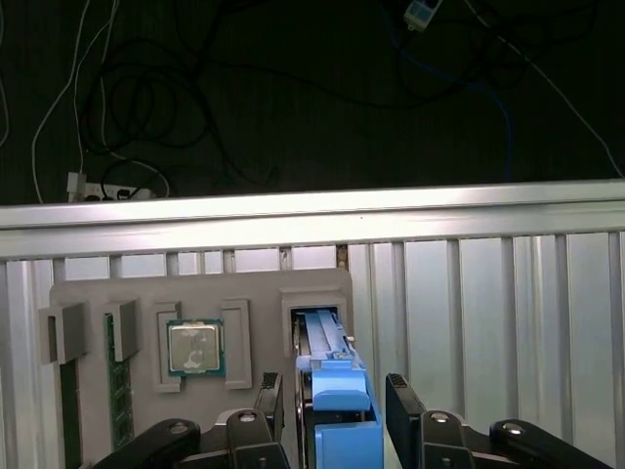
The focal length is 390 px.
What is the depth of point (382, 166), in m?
1.105
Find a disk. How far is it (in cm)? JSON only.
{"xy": [322, 337], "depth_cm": 17.9}
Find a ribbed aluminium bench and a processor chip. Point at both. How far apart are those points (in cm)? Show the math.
Ribbed aluminium bench: pixel (488, 322), depth ≈ 27.7 cm
Processor chip: pixel (195, 348), depth ≈ 25.1 cm
Offset across the image ≈ 20.4 cm
Depth offset = 27.7 − 25.1 = 2.6 cm
Distance = √(offset across the image² + depth offset²) = √(20.4² + 2.6²) = 20.6 cm
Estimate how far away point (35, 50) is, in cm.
109.6
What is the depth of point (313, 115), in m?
1.098
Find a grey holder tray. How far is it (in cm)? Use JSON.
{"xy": [98, 293], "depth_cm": 26.1}
